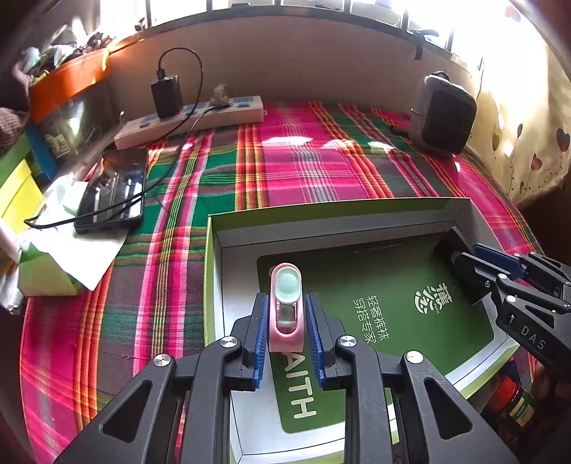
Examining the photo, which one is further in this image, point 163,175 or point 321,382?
point 163,175

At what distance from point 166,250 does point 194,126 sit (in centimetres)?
18.7

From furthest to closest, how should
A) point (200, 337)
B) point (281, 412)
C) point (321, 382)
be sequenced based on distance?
point (200, 337) > point (281, 412) > point (321, 382)

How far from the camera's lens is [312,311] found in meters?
0.10

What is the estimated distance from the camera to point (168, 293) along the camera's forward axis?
135 millimetres

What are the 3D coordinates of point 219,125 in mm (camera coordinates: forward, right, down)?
(286, -98, -176)

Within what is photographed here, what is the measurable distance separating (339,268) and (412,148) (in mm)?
274

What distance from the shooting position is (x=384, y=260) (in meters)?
0.16

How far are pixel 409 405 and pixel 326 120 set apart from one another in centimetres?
37.0

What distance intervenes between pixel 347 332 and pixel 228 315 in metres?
0.07

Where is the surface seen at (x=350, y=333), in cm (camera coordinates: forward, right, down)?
(12.3, 4.1, 5.6)

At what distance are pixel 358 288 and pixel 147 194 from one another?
21.9 centimetres

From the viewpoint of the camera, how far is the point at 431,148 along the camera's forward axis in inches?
10.88

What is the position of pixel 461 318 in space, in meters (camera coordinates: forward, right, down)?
(0.125, 0.141, 0.060)

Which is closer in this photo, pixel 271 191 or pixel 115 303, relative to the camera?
pixel 115 303

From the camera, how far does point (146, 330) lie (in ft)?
0.39

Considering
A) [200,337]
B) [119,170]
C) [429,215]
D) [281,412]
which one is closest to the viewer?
[281,412]

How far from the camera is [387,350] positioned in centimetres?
11.6

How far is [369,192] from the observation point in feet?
0.68

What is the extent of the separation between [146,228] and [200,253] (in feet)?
0.21

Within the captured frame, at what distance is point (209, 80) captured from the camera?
0.35 m

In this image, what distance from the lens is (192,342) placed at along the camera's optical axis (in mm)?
118

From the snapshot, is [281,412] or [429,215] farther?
[429,215]
